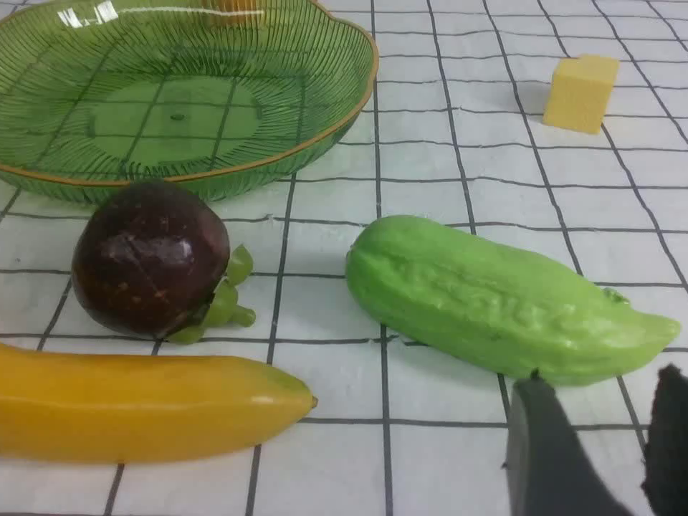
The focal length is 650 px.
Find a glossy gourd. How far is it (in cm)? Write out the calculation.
Pixel: (494, 300)
Opposite edges: (348, 254), (652, 360)
Apparent span = √((652 - 348)² + (360 - 254)²) = 322 px
Real span ≈ 12.3 cm
Distance = focal length × real span / apparent span = 650 × 12.3 / 322 = 24.8 cm
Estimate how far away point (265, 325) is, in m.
0.29
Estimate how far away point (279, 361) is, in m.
0.27
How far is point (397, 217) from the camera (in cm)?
27.6
